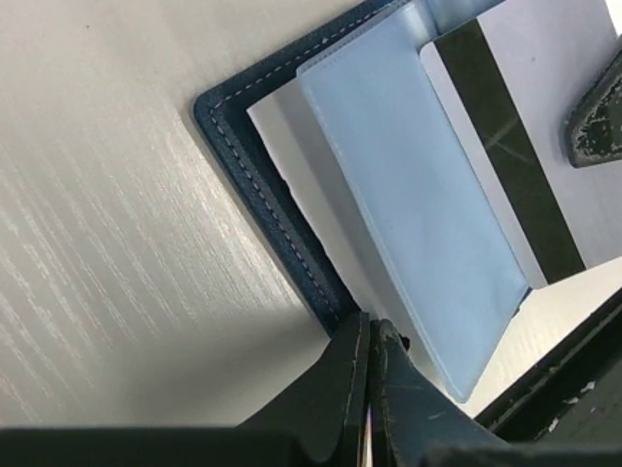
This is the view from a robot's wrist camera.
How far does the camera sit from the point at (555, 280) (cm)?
17.1 centimeters.
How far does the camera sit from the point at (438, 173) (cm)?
15.4 centimeters.
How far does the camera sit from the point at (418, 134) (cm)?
15.0 centimeters.
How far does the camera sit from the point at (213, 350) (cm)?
13.6 centimeters.
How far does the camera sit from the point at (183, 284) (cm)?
13.3 centimeters.
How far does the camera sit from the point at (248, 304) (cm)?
14.0 centimeters.
